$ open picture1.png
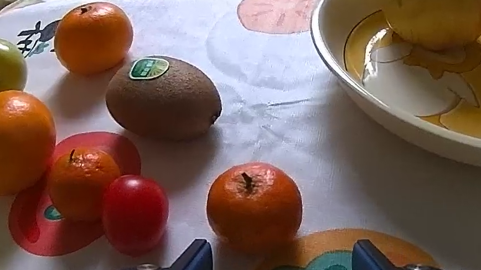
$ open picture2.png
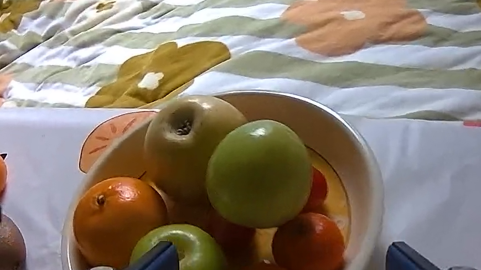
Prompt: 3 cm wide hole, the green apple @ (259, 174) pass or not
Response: no

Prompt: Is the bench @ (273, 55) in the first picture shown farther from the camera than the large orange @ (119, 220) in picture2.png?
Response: yes

